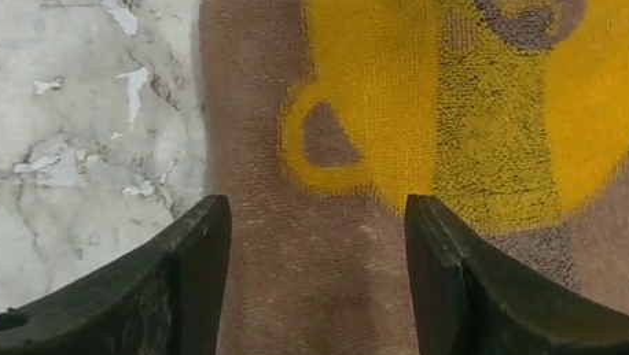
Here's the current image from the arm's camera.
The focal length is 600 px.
Distance of the surface at [475, 252] from the lens? Answer: The depth is 0.10 m.
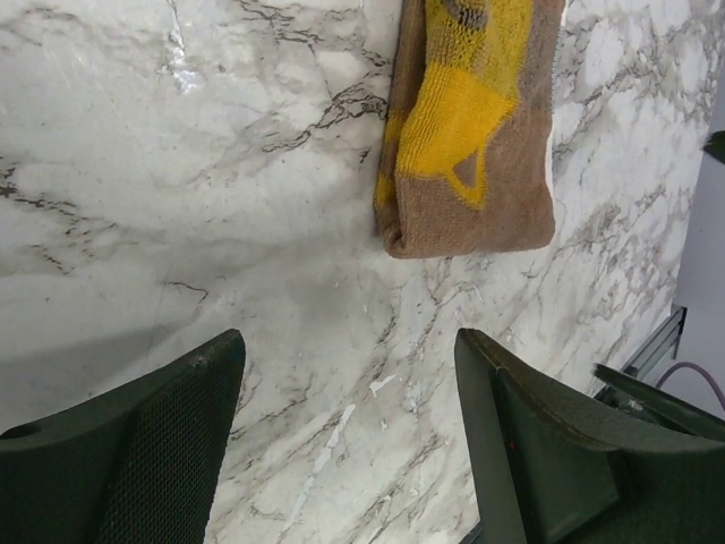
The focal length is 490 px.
Distance of the surface at [412, 35] from the lens? Answer: The depth is 0.19 m.
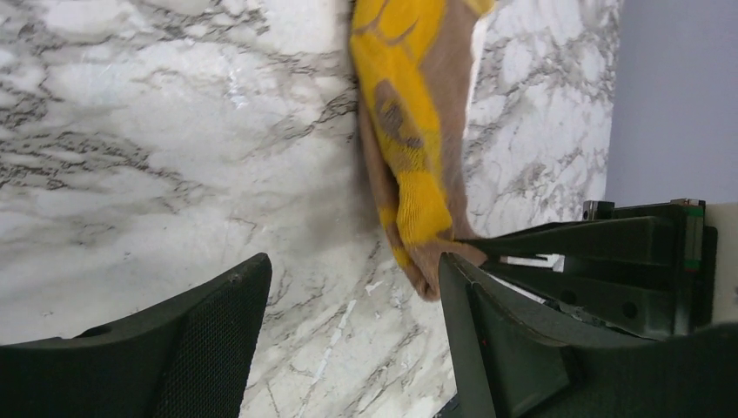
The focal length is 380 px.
Distance of the surface at [539, 64] from the lens? Answer: The depth is 0.42 m.
